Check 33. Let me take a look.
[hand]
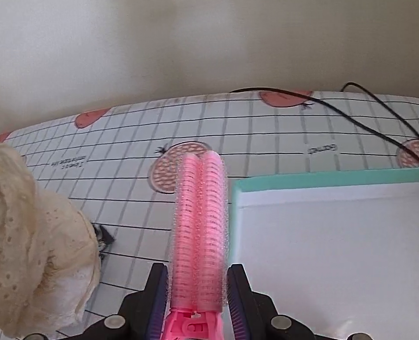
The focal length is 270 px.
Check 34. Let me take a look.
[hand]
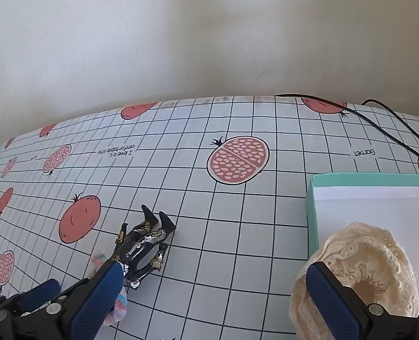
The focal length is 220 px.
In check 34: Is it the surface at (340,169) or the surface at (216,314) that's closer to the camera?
It's the surface at (216,314).
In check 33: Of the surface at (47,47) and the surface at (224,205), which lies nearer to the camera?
The surface at (224,205) is closer to the camera.
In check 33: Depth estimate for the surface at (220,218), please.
Roughly 12.6 cm.
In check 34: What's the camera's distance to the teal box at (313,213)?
That's 14.7 cm.
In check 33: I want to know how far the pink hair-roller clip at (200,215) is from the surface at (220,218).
About 1.0 cm.
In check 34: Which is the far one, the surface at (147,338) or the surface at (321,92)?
The surface at (321,92).
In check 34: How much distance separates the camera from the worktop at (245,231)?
17.8 cm from the camera.
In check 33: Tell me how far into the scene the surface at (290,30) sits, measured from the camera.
That's 32.2 cm.
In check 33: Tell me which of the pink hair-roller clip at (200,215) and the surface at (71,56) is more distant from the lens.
The surface at (71,56) is deeper.
